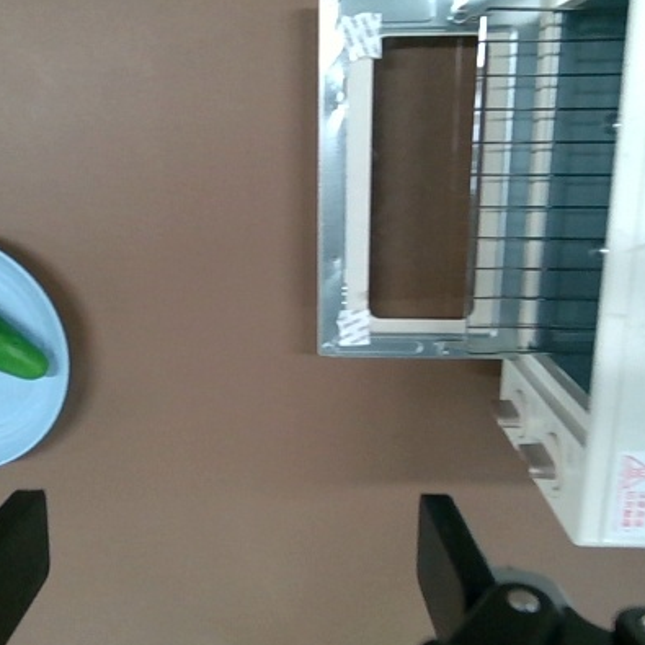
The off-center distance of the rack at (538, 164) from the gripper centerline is 7.9 in right.
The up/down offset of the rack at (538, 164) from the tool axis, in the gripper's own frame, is 3.9 in up.
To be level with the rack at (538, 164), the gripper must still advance 13.4 in.
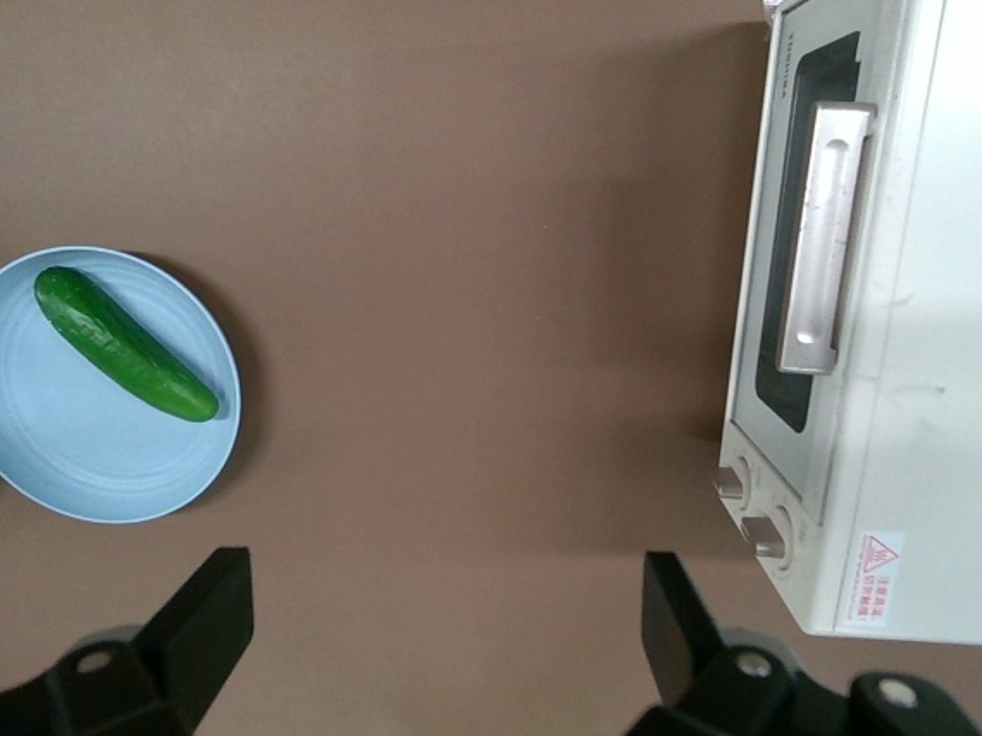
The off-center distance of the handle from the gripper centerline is 6.5 in right.
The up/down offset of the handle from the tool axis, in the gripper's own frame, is 2.9 in up.
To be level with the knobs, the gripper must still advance 9.0 in.
